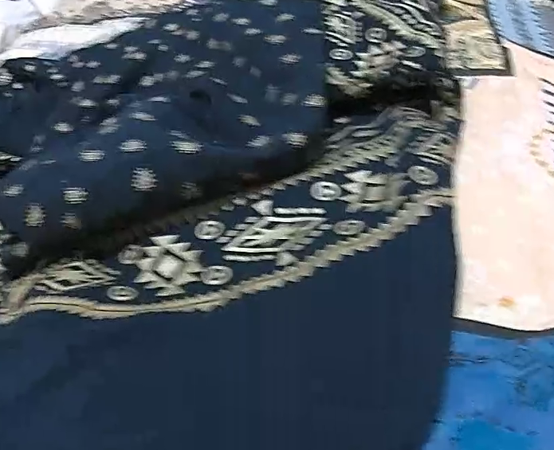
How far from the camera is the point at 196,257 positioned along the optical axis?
22.9 centimetres

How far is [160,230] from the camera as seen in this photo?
0.839ft

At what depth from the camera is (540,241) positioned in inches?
8.26

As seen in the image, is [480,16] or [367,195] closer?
[367,195]

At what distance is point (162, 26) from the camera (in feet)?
1.330

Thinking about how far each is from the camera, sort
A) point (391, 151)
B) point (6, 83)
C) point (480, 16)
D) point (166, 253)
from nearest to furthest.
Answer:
point (166, 253) < point (391, 151) < point (480, 16) < point (6, 83)

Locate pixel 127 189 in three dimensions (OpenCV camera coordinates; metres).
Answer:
(-0.078, -0.020, 0.250)

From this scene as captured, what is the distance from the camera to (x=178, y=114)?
0.281 m

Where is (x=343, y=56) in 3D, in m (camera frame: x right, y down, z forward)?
(0.048, -0.118, 0.323)

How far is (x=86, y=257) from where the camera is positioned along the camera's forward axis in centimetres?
25.6

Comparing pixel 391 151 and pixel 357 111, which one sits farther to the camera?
pixel 357 111

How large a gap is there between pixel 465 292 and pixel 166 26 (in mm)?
337

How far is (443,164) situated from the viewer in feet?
0.846

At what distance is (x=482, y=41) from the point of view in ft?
1.169

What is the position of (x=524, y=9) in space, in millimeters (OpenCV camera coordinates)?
(264, -242, 436)

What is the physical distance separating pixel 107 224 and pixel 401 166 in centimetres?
16.1

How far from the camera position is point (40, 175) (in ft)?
0.832

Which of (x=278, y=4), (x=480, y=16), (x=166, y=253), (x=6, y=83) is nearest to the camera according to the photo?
(x=166, y=253)

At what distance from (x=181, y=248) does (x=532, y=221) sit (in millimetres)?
177

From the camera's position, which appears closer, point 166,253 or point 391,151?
point 166,253

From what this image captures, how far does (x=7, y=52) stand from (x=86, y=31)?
0.118 m

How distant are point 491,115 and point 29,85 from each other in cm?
41.8

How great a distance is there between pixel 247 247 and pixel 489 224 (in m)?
0.118
